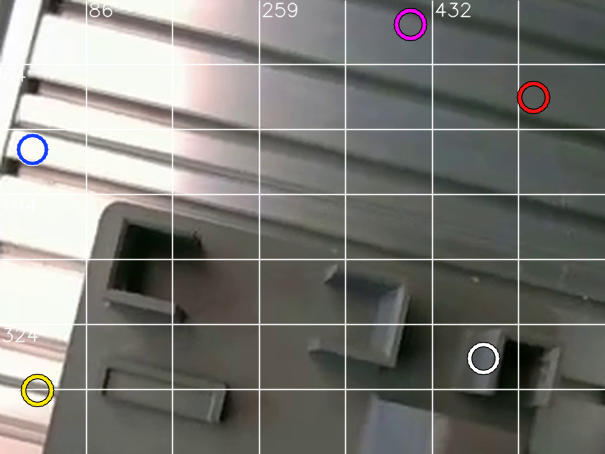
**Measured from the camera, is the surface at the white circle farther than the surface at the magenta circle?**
No

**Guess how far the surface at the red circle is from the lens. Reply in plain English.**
That's 401mm.

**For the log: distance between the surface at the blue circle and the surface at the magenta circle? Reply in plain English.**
Roughly 189mm in a straight line.

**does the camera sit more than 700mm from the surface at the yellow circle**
No

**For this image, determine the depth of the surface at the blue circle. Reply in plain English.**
Roughly 376mm from the viewpoint.

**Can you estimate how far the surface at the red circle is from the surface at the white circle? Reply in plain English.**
About 135mm apart.

